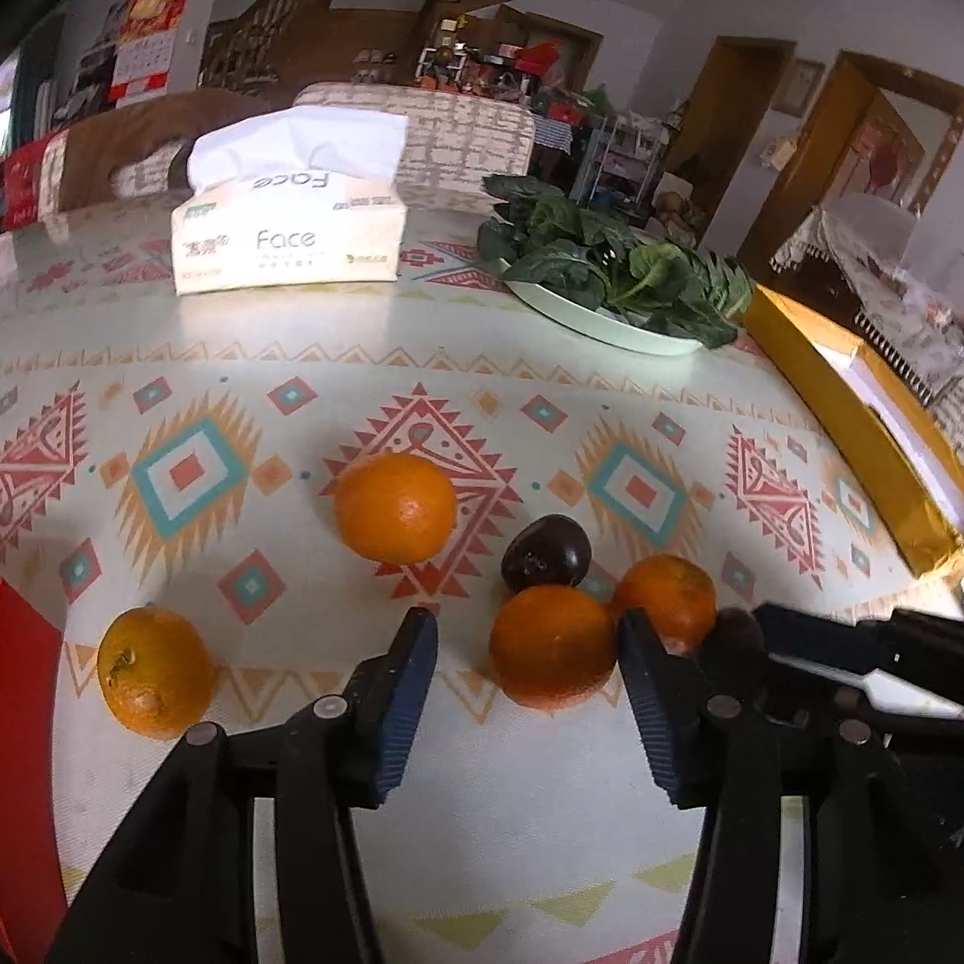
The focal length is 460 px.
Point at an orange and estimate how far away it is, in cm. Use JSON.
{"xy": [552, 650], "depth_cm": 10.5}
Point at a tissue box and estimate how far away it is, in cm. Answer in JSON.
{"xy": [301, 225], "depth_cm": 19.0}
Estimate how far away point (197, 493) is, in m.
0.129
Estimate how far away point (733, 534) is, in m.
0.194
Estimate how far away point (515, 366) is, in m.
0.224
